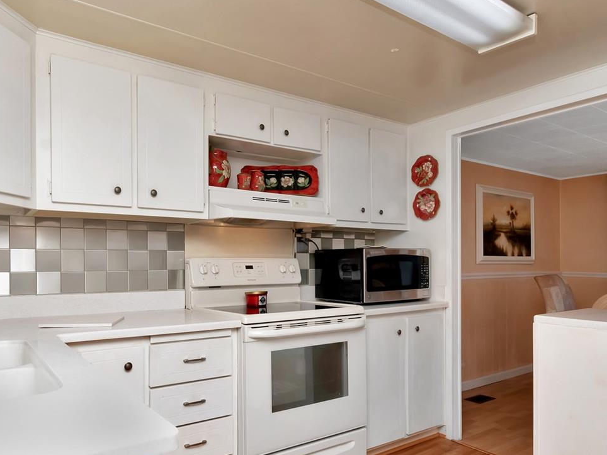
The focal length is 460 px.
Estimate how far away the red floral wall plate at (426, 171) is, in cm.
331.4
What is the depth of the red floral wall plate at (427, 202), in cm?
330.9
